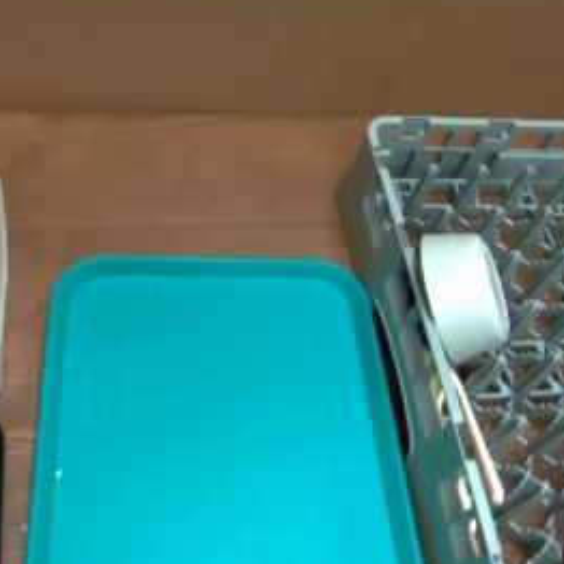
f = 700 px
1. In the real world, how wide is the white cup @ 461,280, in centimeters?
approx. 6.2 cm
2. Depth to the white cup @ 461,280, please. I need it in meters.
approx. 0.569 m
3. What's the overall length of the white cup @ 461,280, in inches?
approx. 4.1 in
